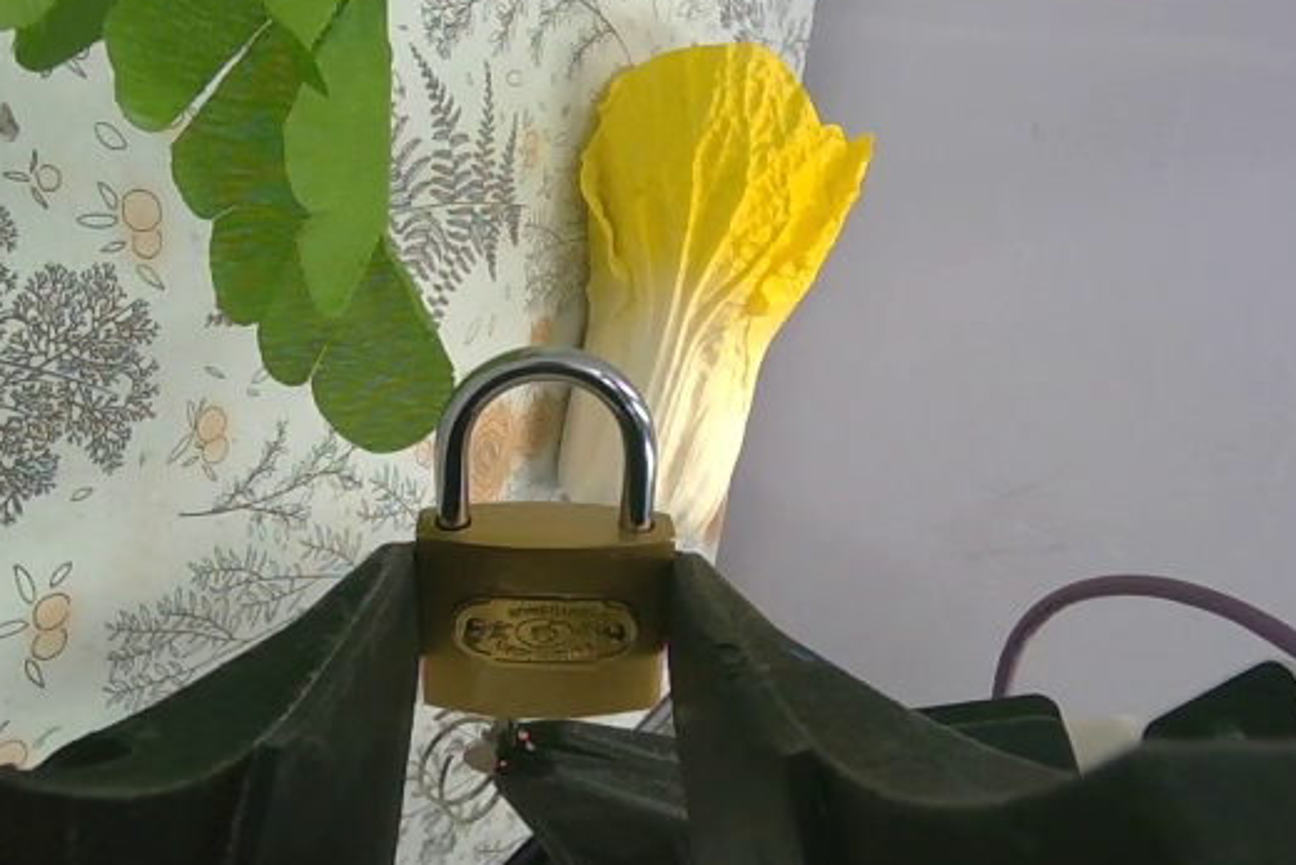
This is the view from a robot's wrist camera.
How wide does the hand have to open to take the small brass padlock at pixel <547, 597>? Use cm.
3.6 cm

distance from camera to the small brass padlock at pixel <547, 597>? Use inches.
5.3 in

